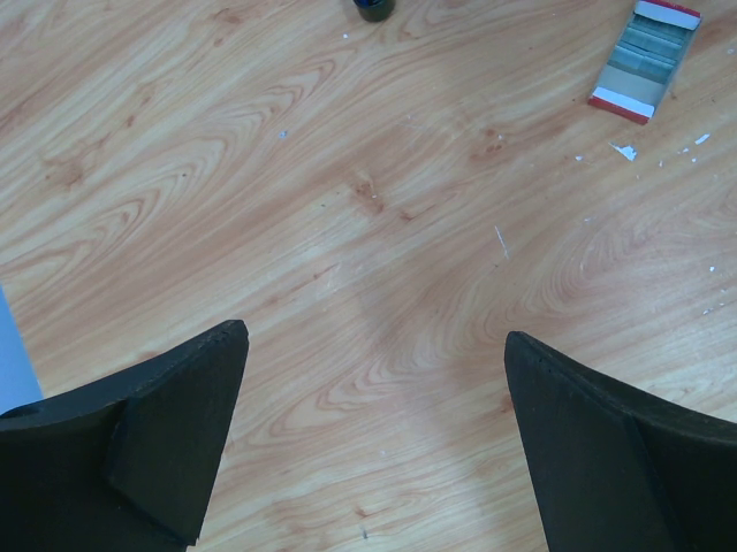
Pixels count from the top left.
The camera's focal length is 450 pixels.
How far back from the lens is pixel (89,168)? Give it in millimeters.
369 mm
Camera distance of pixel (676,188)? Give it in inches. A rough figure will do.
11 in
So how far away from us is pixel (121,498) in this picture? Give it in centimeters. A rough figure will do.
8 cm
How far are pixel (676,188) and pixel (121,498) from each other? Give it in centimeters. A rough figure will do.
31 cm
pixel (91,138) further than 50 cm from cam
No
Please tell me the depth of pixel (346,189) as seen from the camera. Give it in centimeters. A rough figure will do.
32 cm
